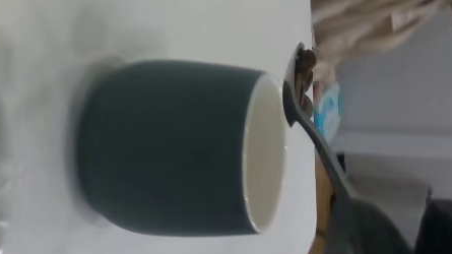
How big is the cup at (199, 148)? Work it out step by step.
Actual size ~ 11.4 cm
Opposite edges: (76, 143), (284, 153)
Apparent size = sqrt((284 - 76)**2 + (153 - 143)**2) = 208 px
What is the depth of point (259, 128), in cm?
30.1
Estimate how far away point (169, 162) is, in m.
0.287
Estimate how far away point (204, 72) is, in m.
0.308
